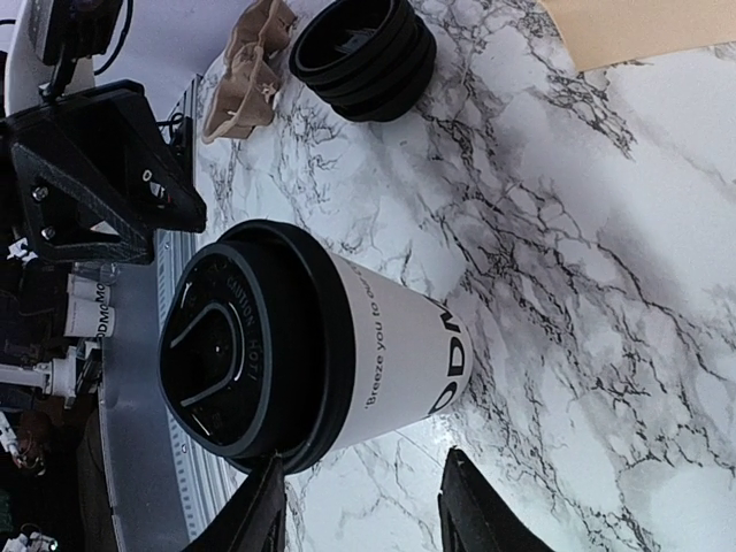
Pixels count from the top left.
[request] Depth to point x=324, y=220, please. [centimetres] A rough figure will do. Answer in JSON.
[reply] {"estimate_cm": 29}
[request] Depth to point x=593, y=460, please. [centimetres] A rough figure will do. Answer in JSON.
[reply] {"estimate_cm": 14}
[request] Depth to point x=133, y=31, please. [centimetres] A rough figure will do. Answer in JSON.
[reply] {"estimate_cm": 52}
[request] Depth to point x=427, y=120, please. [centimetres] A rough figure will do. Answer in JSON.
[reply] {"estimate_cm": 24}
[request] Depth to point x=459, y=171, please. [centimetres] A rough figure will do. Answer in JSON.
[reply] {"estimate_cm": 22}
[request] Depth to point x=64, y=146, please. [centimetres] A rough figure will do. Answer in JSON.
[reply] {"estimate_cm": 12}
